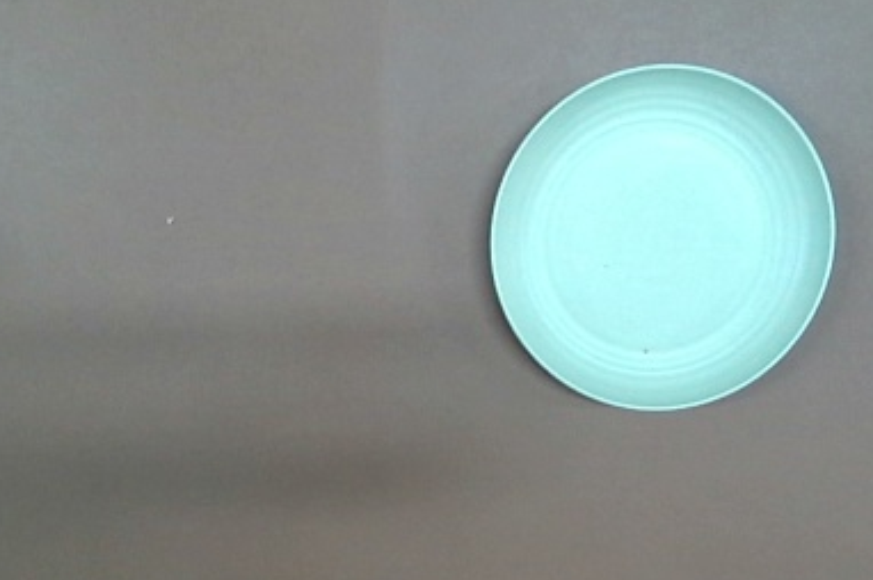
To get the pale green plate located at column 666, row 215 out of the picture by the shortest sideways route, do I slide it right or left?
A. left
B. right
B

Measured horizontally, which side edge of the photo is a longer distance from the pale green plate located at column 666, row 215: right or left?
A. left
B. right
A

